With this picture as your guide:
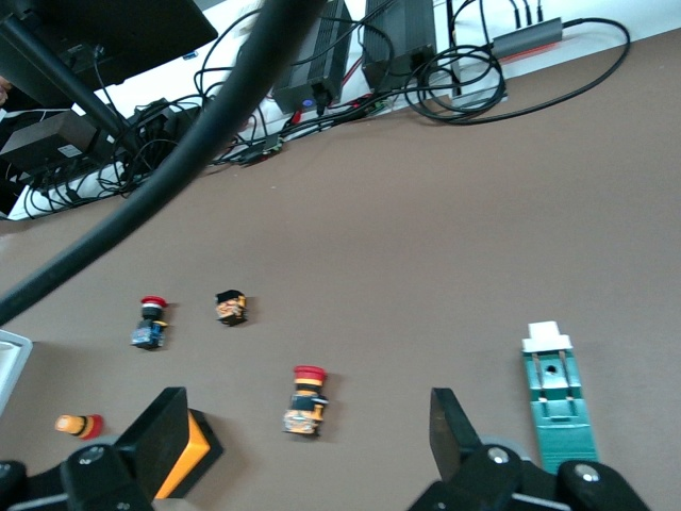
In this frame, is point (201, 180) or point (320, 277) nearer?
point (320, 277)

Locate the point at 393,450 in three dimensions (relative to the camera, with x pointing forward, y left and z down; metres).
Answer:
(0.425, -0.051, 0.197)

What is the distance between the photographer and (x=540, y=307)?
435mm

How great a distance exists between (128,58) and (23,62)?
21.7 centimetres

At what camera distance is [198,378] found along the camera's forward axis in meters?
0.574

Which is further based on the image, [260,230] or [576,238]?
[260,230]

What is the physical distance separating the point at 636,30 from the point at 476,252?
0.398m

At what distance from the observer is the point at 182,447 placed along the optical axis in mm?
147

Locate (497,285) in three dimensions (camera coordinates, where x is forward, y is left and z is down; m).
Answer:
(0.465, -0.174, 0.029)

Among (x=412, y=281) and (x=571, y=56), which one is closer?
(x=412, y=281)

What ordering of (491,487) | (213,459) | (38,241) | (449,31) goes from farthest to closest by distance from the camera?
1. (38,241)
2. (449,31)
3. (213,459)
4. (491,487)

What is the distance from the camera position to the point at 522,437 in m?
0.384

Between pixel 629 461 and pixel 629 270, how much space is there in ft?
0.594

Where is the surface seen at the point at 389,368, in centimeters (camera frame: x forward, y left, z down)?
(46.9, -5.3, 12.3)

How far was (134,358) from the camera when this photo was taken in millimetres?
645

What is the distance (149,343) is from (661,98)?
757 mm

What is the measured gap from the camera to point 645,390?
0.363 m

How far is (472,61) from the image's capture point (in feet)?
2.134

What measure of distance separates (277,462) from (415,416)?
0.169m

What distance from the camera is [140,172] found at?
0.874 m

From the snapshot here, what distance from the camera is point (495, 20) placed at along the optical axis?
0.680 metres

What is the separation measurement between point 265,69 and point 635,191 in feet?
1.667

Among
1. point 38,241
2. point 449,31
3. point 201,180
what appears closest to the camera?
point 449,31
